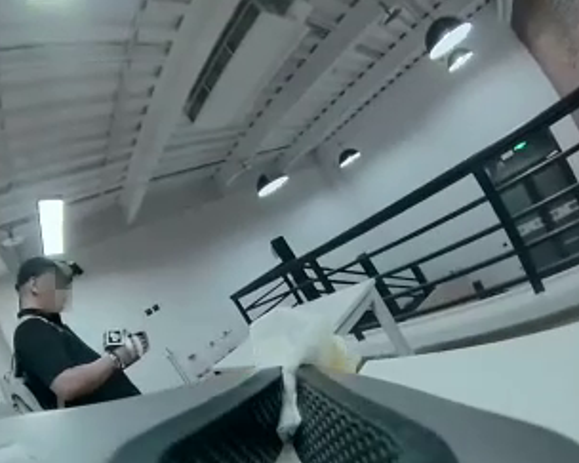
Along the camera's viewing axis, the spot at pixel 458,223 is 4.72 metres out.
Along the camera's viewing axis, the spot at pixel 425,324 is 1.86 metres out.
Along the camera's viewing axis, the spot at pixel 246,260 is 4.88 metres out.
